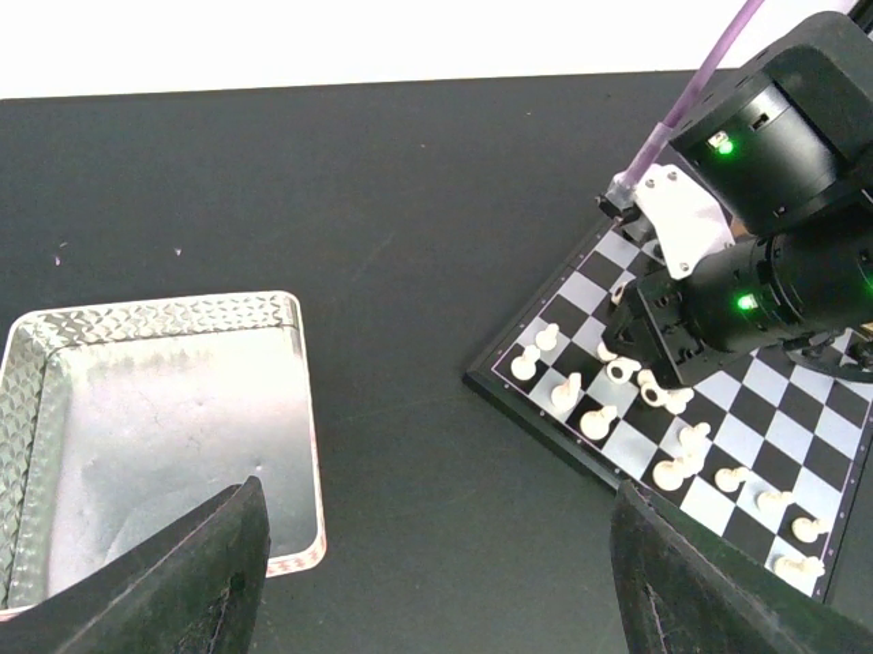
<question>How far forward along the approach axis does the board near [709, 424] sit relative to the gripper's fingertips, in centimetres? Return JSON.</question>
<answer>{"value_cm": 25.7}</answer>
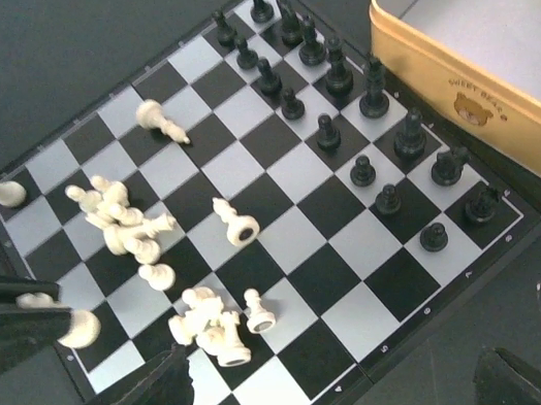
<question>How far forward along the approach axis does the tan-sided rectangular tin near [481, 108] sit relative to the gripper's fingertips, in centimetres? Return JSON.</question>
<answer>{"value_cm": 18.1}</answer>
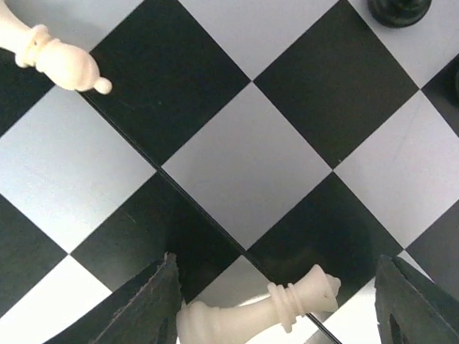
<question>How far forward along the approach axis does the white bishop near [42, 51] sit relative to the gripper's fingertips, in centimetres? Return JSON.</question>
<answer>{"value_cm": 0.7}</answer>
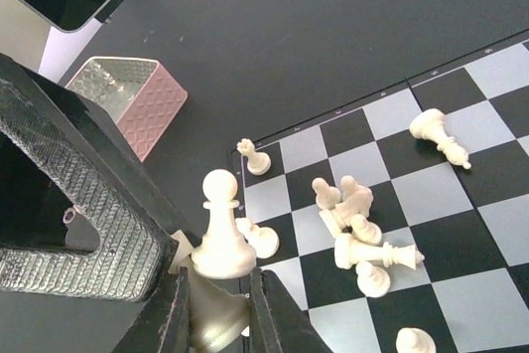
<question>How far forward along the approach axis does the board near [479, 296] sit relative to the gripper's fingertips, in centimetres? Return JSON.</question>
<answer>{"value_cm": 5.9}</answer>
